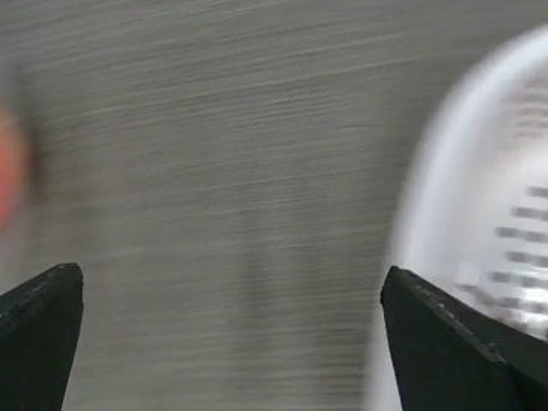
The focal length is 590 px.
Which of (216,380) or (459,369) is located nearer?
(459,369)

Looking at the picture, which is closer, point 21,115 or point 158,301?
point 158,301

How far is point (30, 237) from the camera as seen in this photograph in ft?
1.07

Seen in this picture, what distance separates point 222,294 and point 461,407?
8.23 inches

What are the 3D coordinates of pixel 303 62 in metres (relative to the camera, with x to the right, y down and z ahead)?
(0.015, -0.075, 0.313)

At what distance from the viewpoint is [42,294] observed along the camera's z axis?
0.396ft

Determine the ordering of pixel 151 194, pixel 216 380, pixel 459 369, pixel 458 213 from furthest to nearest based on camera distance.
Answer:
pixel 151 194 > pixel 216 380 > pixel 458 213 > pixel 459 369

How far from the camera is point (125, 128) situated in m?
0.33

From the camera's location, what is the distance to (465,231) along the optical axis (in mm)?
276

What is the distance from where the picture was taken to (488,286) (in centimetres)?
27.3

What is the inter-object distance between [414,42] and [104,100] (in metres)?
0.17

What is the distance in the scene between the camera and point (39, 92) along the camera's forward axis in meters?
0.34

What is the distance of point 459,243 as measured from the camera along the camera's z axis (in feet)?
0.90

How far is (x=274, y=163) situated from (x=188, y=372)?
0.381ft

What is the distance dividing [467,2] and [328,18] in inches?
2.73

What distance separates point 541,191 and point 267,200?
129 mm

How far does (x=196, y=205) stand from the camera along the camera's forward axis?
31.1 centimetres

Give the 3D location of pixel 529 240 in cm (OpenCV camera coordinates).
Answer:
(11.6, 1.6, 27.4)

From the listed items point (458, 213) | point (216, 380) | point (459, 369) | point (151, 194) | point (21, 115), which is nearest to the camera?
point (459, 369)

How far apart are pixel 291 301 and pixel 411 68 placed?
13.2 cm

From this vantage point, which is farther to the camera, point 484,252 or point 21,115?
point 21,115

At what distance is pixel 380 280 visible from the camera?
0.947 feet

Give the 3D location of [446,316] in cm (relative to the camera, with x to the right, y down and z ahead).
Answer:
(3.2, 2.1, 11.0)
